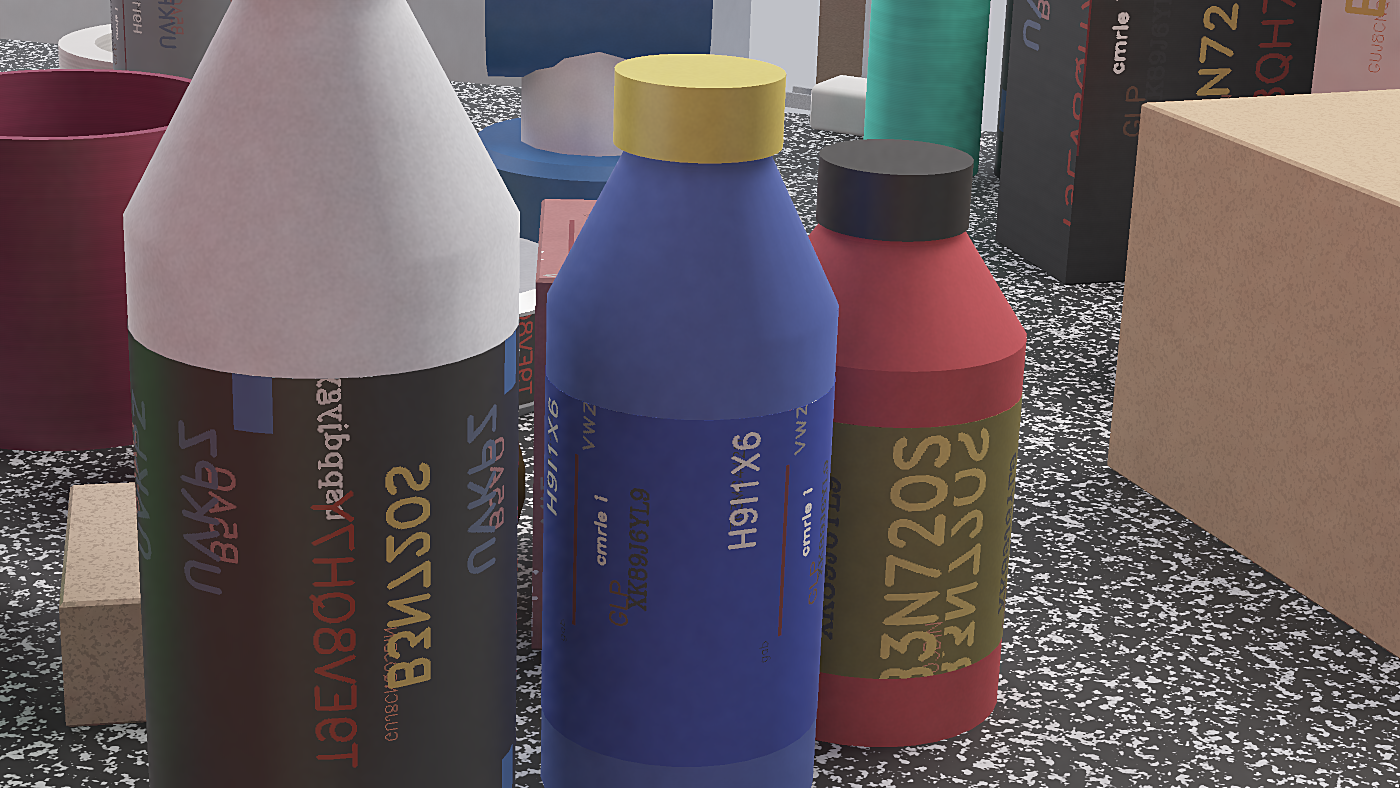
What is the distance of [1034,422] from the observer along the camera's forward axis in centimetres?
65.8

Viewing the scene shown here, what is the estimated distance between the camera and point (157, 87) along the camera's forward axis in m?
0.663

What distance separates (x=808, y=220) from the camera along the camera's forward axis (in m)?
0.857

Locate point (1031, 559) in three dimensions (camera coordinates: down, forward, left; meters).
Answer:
(0.039, 0.566, -0.079)

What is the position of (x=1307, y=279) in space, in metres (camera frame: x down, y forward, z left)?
(-0.026, 0.537, -0.137)

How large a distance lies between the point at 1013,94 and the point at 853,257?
378 millimetres

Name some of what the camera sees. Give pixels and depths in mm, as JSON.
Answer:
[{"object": "bottle", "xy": [687, 449], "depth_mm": 410}]

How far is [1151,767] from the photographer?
0.468 m

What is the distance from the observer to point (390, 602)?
37.0 centimetres

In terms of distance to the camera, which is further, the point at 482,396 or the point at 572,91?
the point at 572,91

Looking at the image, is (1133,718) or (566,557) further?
(1133,718)

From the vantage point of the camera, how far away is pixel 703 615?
1.379 feet

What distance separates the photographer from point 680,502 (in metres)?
0.413

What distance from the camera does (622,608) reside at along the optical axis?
422mm

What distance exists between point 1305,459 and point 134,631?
10.36 inches

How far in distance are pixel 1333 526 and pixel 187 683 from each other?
275mm

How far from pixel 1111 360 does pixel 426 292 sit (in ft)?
1.288

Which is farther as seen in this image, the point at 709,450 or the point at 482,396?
the point at 709,450
